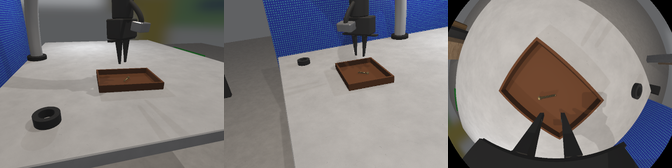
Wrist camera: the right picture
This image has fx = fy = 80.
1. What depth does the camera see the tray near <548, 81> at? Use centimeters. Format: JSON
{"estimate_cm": 15.7}
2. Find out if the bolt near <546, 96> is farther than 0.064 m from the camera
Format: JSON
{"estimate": true}
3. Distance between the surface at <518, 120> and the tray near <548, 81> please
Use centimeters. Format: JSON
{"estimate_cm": 14.0}
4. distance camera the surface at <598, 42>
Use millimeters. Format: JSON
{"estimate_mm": 149}
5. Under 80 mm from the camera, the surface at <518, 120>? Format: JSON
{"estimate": false}
